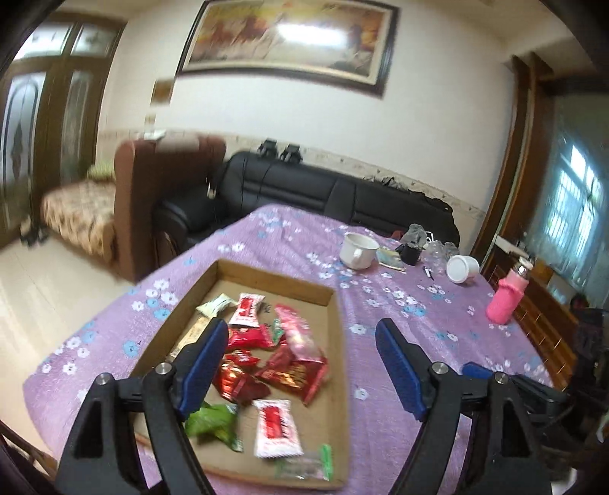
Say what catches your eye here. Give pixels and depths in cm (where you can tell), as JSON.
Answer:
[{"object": "shallow cardboard tray", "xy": [274, 275], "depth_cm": 37.3}, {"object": "white mug", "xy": [356, 251], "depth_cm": 48.8}, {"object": "pink bottle", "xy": [508, 300]}, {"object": "overturned white cup", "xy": [462, 269], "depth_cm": 57.3}, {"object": "black sofa", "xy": [342, 190], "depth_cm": 152.0}, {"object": "brown armchair", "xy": [128, 198], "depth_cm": 97.8}]

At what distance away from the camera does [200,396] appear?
0.07 metres

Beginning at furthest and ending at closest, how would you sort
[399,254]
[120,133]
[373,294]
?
1. [120,133]
2. [399,254]
3. [373,294]

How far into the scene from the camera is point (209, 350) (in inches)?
3.39

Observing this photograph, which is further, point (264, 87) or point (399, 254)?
point (264, 87)

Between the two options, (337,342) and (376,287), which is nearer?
(337,342)

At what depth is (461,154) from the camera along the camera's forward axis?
1.44 metres

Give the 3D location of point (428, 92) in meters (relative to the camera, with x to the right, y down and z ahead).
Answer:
(0.982, -1.284, 1.291)

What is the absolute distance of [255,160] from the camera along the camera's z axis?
156.6 centimetres

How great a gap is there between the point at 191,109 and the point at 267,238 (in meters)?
1.92

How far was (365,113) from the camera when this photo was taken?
1472mm

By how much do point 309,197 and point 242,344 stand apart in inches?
55.23

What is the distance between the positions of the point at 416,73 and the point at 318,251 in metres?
1.79

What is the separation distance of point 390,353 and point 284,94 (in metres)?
1.93

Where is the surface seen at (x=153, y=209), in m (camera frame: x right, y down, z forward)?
(-0.889, -0.289, 1.183)

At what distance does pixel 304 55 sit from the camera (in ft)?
4.36

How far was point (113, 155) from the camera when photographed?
1.92 metres

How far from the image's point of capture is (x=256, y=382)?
20.9 centimetres
